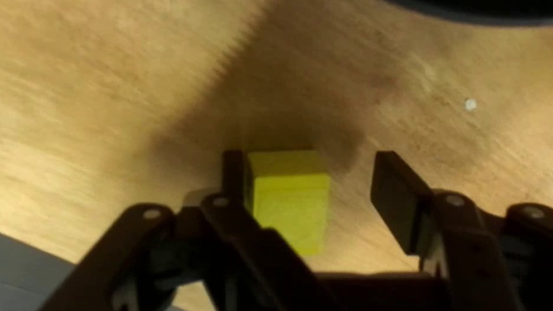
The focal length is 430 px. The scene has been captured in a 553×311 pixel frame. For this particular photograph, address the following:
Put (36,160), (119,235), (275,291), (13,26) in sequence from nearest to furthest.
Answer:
(275,291) → (119,235) → (13,26) → (36,160)

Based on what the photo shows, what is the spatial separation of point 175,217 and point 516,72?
0.139 m

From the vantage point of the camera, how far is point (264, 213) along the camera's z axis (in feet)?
0.506

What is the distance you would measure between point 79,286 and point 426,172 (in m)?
0.146

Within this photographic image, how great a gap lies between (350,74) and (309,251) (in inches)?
2.67

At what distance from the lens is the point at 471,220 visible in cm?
12.1

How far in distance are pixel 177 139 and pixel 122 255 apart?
69 mm

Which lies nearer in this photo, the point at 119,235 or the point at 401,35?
the point at 119,235

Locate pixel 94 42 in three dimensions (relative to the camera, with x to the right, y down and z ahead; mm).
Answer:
(-60, -37, 137)

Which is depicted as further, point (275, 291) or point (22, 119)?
point (22, 119)

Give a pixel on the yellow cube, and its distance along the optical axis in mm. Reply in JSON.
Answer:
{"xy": [292, 207], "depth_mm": 156}

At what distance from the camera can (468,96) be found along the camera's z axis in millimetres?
174

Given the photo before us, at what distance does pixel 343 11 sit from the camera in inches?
5.84

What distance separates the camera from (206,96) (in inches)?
6.05

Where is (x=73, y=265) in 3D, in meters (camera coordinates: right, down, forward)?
(-0.087, 0.047, 0.180)

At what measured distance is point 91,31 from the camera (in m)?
0.136

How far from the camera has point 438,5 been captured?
0.281ft

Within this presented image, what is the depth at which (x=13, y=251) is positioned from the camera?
6.73 inches
